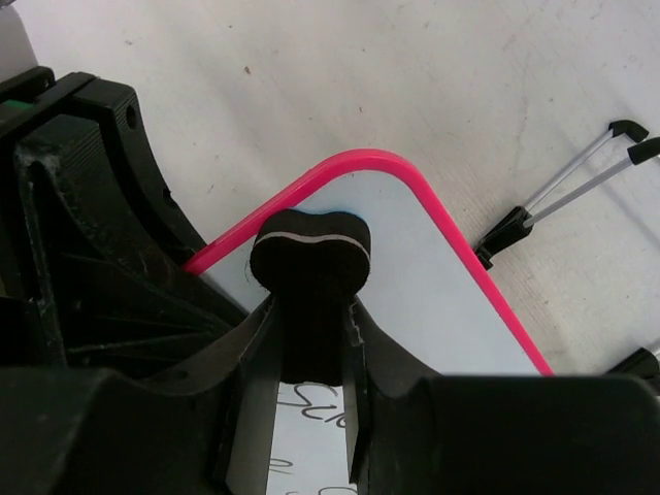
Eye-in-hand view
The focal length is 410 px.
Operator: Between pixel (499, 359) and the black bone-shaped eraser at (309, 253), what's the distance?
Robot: Just about 0.113 meters.
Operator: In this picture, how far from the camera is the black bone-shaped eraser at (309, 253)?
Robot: I'd estimate 0.128 meters.
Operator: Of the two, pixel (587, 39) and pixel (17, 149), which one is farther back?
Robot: Pixel (587, 39) is the more distant one.
